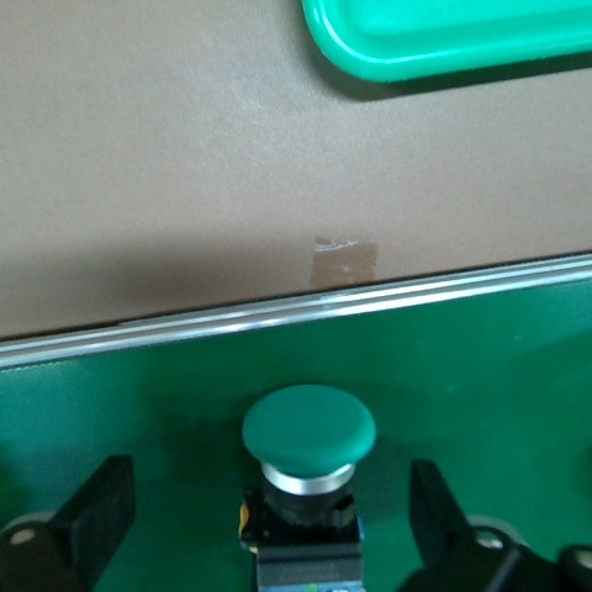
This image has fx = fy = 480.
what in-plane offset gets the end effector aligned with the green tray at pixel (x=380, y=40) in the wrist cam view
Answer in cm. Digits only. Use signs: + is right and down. +4.1, -16.0
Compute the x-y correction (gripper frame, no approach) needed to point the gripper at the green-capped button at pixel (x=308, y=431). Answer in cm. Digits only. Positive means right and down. +1.1, -2.1
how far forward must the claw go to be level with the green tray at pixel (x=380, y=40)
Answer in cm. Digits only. 4.7
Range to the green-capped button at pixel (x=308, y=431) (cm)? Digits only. 14.6
